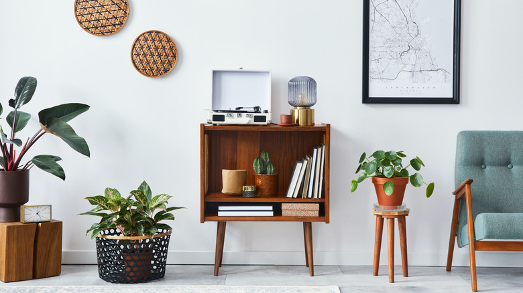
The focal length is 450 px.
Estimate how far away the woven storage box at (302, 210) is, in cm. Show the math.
Edges: (281, 209), (319, 209)
Real span ≈ 20.8 cm
Span in the image = 319 - 281 = 38 px
Depth = focal length × real span / span in the image = 450 × 20.8 / 38 = 246.3 cm
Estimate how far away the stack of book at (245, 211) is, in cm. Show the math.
Edges: (217, 211), (273, 210)
Real span ≈ 30.7 cm
Span in the image = √((273 - 217)² + (211 - 210)²) = 56 px
Depth = focal length × real span / span in the image = 450 × 30.7 / 56 = 246.7 cm
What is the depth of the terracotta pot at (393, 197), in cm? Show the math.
Edges: (371, 181), (408, 181)
Real span ≈ 20.1 cm
Span in the image = 408 - 371 = 37 px
Depth = focal length × real span / span in the image = 450 × 20.1 / 37 = 244.5 cm
